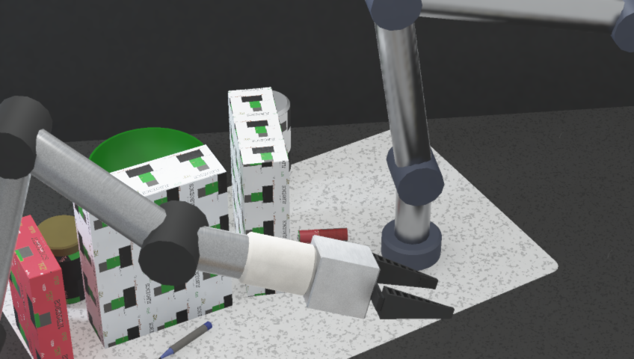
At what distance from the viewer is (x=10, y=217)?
1.518 metres

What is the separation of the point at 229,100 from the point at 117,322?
1.012 feet

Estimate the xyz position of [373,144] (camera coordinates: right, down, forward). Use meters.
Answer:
(0.081, -0.050, 2.151)

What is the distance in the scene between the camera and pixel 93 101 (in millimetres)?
2405

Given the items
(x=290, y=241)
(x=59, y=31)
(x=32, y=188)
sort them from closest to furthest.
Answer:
(x=290, y=241)
(x=32, y=188)
(x=59, y=31)

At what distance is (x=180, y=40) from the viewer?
92.62 inches

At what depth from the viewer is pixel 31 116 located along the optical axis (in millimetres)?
1464

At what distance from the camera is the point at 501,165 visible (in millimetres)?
2114

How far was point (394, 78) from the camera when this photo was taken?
176.2cm

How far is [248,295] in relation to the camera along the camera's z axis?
6.211 ft

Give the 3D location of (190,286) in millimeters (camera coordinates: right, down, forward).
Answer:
(-155, 131, 1829)

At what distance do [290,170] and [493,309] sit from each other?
0.375 metres

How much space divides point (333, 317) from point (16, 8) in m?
0.771

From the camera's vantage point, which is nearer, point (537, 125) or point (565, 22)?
point (565, 22)

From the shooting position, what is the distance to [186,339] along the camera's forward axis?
71.71 inches

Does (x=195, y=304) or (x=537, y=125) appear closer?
(x=195, y=304)

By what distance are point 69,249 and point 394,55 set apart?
46.2 centimetres

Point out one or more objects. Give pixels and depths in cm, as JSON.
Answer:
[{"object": "pen", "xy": [187, 339], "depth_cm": 182.2}, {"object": "battery", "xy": [327, 232], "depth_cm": 196.9}]
